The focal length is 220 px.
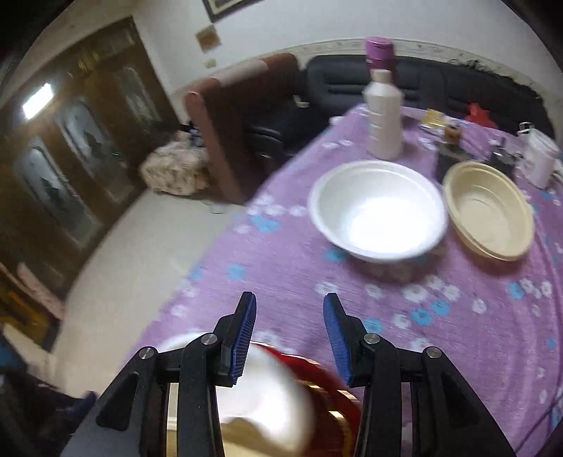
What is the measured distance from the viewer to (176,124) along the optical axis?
253.9 cm

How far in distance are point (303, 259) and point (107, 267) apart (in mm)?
2300

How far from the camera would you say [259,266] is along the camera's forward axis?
0.251 metres

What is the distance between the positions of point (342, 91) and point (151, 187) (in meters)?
2.166

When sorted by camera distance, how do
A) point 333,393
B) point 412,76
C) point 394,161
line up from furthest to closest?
1. point 412,76
2. point 394,161
3. point 333,393

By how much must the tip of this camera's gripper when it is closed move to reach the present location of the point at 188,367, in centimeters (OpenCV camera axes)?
(-3.4, 0.6, -7.1)

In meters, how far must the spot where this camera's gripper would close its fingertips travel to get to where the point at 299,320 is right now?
0.086

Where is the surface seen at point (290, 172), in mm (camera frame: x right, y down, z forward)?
(6, -115, 352)

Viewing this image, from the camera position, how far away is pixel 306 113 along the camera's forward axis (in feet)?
3.981

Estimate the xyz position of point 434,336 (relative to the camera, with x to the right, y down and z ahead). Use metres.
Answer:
(0.143, 0.093, 0.161)

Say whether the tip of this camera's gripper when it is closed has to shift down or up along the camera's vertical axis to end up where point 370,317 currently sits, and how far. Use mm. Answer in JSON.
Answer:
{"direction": "down", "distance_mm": 38}

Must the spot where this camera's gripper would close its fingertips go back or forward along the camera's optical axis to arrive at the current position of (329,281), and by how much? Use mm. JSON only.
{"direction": "forward", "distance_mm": 94}

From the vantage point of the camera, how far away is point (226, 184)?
1.417 metres

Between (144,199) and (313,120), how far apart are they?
7.112ft

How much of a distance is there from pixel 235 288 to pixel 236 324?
160 mm

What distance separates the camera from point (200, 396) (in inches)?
1.87

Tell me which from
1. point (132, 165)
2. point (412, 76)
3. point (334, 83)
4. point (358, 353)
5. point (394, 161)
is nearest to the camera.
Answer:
point (358, 353)

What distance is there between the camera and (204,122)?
101.7 cm

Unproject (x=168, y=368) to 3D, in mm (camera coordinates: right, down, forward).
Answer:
(-44, 48, 62)

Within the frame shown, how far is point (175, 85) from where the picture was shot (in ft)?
6.881

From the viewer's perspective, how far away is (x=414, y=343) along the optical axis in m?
0.163

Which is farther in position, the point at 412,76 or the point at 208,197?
the point at 208,197

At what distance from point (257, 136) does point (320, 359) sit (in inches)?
49.30

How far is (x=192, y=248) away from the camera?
1439 millimetres

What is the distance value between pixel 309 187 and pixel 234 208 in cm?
133.0

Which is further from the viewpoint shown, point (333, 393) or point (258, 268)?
point (258, 268)

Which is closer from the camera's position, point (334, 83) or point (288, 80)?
point (334, 83)
